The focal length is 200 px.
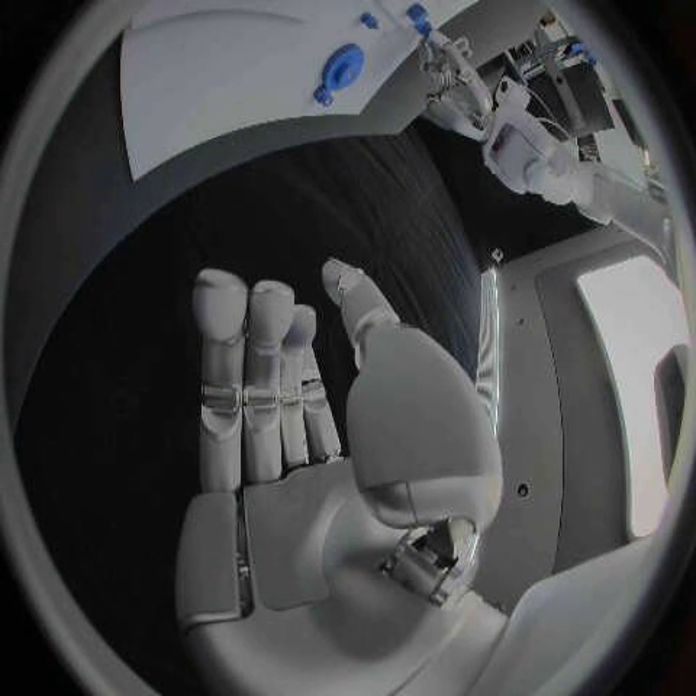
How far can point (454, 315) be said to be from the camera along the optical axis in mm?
1554

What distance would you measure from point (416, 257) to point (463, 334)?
34.78 inches

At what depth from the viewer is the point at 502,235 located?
6.835 feet

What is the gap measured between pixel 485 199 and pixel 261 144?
3.016 m

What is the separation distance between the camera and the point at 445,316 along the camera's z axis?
1.418 m

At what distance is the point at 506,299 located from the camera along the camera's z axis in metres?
1.950

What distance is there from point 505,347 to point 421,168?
171.5 centimetres

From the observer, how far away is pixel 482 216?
6.942 ft

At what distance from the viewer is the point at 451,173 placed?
198.8cm

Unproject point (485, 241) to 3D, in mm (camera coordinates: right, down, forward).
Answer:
(2136, -1278, 2315)

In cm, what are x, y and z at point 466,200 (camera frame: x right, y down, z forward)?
(171.6, -163.7, 211.0)

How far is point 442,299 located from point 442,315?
114mm

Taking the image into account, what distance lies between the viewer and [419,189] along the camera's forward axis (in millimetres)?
1417

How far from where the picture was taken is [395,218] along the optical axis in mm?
1093

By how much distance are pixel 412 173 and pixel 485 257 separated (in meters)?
1.958

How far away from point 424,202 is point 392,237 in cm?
74.8

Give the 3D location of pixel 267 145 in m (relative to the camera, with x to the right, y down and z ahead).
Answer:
(-0.108, -0.231, 0.210)

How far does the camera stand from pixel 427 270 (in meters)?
1.283
